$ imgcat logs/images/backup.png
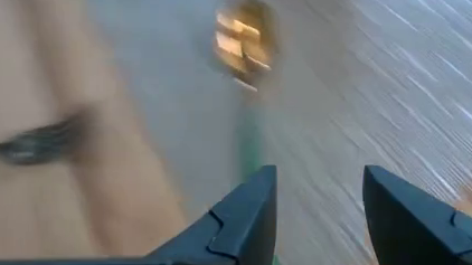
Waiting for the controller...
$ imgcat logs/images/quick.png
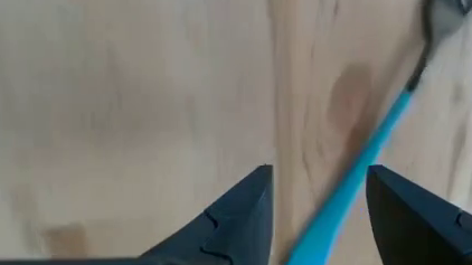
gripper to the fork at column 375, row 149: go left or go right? right
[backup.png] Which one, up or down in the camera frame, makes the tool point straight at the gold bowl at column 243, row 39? up
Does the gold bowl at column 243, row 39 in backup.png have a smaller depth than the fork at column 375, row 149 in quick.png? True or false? False.
